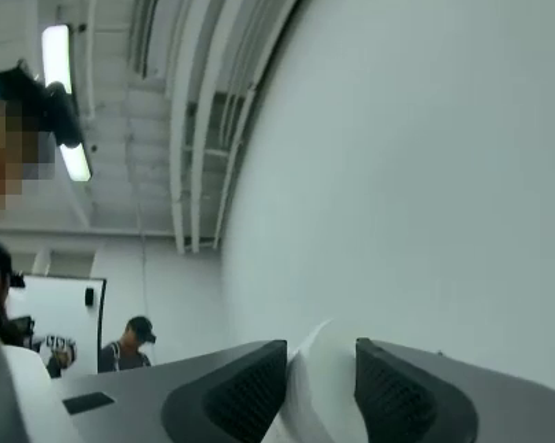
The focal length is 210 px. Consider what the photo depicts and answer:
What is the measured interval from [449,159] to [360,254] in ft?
0.70

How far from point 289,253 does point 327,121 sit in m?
0.40

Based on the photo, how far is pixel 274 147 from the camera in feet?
2.92

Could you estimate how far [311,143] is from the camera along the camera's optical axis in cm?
56.8

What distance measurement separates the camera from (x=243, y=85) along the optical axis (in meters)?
1.26

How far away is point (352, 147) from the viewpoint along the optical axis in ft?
1.29

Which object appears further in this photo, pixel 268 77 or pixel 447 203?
pixel 268 77

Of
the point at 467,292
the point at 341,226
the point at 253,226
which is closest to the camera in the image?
the point at 467,292

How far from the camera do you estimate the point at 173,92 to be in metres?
1.15

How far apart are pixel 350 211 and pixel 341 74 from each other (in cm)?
36.6

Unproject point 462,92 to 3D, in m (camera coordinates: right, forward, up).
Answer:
(0.229, 0.180, 0.176)

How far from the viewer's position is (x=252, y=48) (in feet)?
3.54

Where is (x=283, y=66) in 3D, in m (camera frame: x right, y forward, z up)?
(0.002, 0.950, 0.801)

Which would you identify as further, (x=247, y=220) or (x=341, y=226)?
(x=247, y=220)

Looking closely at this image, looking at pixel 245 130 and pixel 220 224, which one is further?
pixel 220 224

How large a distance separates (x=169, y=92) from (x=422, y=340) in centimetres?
167.2

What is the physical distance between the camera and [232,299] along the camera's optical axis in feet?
5.38

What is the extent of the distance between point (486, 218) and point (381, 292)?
192mm

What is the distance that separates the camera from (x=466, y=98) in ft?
0.57

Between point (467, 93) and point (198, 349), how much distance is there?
2370 millimetres

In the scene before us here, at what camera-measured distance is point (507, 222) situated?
0.13 m

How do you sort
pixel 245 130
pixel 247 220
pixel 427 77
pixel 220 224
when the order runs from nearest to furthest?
1. pixel 427 77
2. pixel 247 220
3. pixel 245 130
4. pixel 220 224

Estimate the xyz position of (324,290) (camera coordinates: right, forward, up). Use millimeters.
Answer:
(104, 442, -155)
